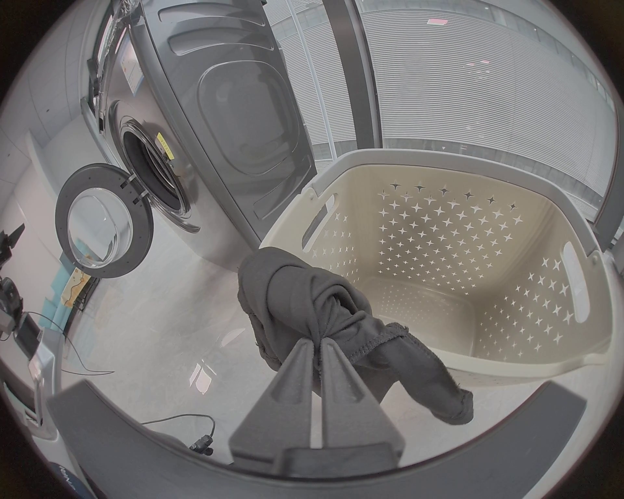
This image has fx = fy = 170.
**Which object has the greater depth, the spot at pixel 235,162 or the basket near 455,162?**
spot at pixel 235,162

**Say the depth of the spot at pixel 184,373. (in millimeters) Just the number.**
408

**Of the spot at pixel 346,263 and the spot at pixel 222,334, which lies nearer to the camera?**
spot at pixel 346,263

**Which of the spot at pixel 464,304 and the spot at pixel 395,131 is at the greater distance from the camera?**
spot at pixel 395,131

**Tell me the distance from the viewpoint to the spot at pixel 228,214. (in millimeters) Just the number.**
311

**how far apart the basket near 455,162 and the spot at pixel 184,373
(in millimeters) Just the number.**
887

